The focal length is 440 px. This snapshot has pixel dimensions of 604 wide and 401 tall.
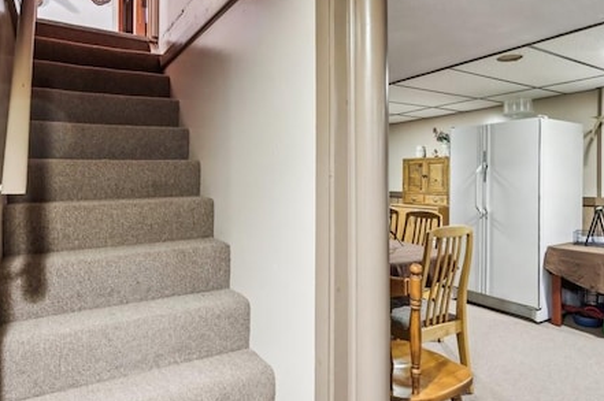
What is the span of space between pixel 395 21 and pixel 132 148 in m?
1.63

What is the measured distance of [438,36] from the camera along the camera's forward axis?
212 cm

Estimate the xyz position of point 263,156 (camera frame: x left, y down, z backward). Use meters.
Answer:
(0.15, -0.17, -1.75)

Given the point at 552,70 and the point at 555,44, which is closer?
the point at 555,44

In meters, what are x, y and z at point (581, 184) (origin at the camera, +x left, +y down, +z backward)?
(-2.61, -0.16, -4.01)

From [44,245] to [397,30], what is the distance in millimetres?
1834

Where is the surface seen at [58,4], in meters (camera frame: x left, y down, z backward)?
(3.03, -2.45, -5.59)

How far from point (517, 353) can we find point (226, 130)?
2.57 metres

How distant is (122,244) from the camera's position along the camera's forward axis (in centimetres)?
208

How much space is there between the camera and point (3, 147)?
159 cm

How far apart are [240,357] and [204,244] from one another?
1.79ft

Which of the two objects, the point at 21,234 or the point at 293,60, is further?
the point at 21,234

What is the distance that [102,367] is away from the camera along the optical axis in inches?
64.1

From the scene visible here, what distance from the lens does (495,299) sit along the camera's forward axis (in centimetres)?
412

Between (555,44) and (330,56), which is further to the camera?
(555,44)

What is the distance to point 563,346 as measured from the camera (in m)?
3.26

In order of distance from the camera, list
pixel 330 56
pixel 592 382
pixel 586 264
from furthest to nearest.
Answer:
1. pixel 586 264
2. pixel 592 382
3. pixel 330 56

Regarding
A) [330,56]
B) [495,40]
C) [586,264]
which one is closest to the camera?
[330,56]

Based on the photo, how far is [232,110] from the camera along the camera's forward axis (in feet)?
6.83

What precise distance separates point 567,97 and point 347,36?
3.78 meters

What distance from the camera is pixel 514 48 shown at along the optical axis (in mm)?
2293

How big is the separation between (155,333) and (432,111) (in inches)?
160

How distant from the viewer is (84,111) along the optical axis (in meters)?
2.71
